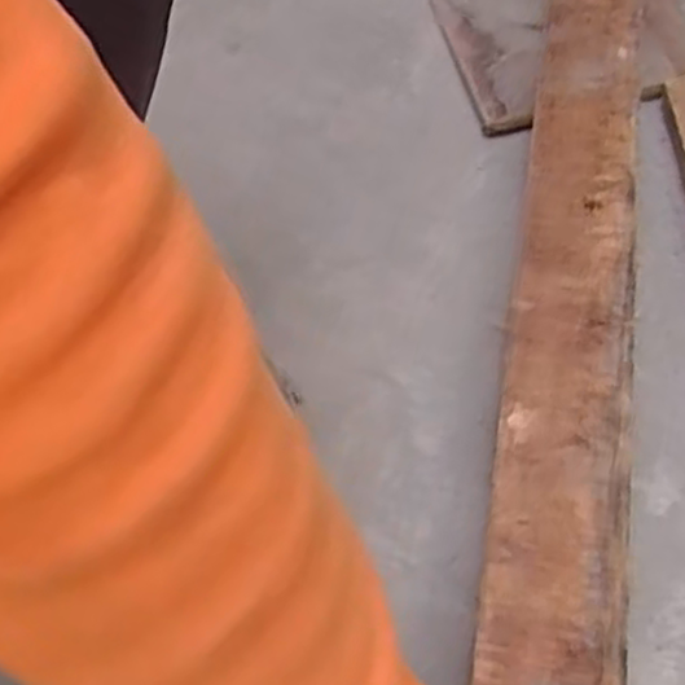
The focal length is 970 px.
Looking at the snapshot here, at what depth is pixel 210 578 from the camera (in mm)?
195

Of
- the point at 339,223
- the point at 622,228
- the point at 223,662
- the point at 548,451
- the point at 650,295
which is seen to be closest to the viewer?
the point at 223,662

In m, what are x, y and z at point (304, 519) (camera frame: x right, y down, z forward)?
(-0.008, 0.037, 0.207)

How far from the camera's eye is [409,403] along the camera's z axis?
47.4cm

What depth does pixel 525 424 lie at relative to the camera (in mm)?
388

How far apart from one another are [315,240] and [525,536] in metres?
0.23

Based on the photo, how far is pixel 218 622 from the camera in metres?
0.20

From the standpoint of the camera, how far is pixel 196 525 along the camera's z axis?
7.51 inches

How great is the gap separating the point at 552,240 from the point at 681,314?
0.09 meters

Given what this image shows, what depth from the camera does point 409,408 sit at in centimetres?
47.4

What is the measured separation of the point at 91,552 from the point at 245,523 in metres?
0.03

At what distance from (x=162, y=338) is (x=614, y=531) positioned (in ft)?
0.79

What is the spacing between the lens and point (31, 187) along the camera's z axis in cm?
16.6

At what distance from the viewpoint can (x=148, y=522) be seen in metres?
0.19

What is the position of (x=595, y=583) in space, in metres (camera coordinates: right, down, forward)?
(0.091, 0.087, 0.352)

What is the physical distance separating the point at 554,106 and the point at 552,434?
0.624 feet

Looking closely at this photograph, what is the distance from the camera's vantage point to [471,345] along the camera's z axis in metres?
0.48

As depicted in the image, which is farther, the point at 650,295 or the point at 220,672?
the point at 650,295

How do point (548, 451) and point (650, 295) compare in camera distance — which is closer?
point (548, 451)

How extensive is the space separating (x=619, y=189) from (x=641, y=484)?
13.9cm

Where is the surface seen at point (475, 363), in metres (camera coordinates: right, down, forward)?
(0.066, 0.010, 0.476)

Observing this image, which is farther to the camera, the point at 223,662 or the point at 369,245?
the point at 369,245

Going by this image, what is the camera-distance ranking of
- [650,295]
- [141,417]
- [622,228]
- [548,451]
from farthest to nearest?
[650,295]
[622,228]
[548,451]
[141,417]
